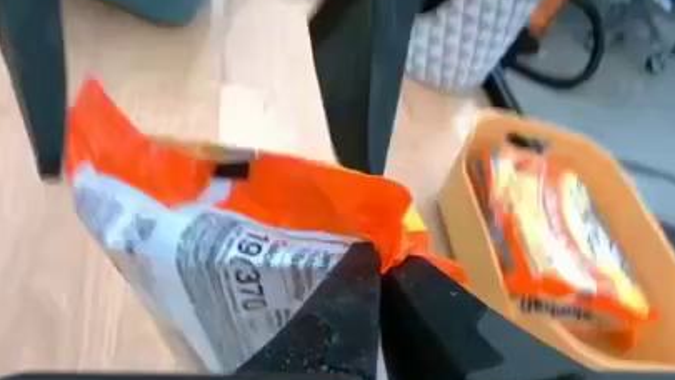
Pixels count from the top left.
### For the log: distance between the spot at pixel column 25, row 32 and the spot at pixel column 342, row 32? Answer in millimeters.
Approximately 79 mm.

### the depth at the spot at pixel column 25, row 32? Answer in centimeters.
Around 9.6 cm.

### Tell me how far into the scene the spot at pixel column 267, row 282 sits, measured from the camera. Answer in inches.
4.4 in.

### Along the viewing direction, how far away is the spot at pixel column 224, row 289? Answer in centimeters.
The camera is 11.5 cm from the spot at pixel column 224, row 289.

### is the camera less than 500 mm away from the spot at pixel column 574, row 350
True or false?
True.

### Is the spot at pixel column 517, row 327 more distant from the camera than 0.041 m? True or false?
True.

